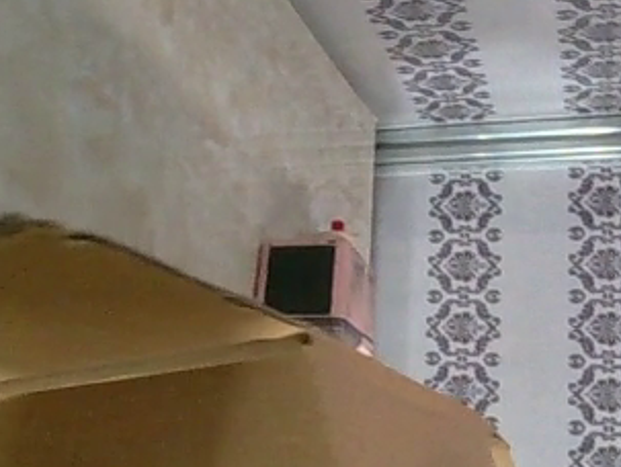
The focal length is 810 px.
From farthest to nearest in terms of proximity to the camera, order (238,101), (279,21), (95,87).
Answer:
(279,21) > (238,101) > (95,87)

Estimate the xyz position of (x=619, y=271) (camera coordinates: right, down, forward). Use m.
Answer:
(0.282, 0.034, 0.721)

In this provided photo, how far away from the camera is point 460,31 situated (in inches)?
24.04

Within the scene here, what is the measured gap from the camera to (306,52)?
0.569m

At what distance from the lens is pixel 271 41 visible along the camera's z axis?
511mm

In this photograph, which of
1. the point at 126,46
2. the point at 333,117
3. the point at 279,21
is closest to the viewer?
the point at 126,46

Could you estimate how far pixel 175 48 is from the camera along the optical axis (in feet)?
1.292

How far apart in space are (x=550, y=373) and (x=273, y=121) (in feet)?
1.231

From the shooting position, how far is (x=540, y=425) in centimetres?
70.8

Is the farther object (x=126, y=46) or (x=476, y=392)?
(x=476, y=392)

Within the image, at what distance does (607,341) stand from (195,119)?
467 mm

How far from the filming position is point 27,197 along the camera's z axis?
28.8 cm

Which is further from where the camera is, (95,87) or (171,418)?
(95,87)

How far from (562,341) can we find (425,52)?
28.9cm

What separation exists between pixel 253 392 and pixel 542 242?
67.9cm

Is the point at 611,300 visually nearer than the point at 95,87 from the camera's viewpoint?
No

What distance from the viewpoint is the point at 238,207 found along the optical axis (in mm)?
455

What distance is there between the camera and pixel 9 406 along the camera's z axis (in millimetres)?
111

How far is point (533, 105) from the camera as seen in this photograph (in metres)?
0.726

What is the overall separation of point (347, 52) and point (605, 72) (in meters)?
0.212

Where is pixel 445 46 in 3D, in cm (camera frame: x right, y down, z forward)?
(10.6, -14.5, 63.3)

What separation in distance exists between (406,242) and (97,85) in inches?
19.77

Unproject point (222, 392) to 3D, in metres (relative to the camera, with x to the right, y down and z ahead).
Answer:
(-0.012, 0.022, 0.111)
